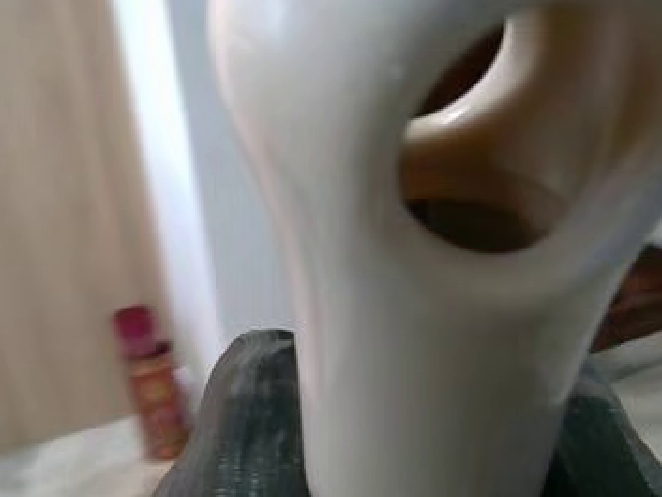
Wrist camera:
[request] Estimate the distance between the camera and the point at <661, 17>. Measure in metres.
[reply] approximately 0.062 meters
[request] How distant is the point at <661, 17> from the point at <512, 30> (metres)?
[reply] approximately 0.012 meters
[request] camera to the point at <302, 456> distance pls
Measure in metres.
[reply] approximately 0.066 meters
[request] What's the range from the camera to the point at <512, 30> (metres)?
[reply] approximately 0.067 meters
[request] Estimate the distance between the camera and the point at <642, 47>. Measure in metres.
[reply] approximately 0.064 meters
[request] Could you estimate how far the point at <582, 32> is from the camera (metres)?
[reply] approximately 0.065 meters
[request] what is distance of the point at <484, 496> to the camera
Measure in metres.
[reply] approximately 0.059 meters
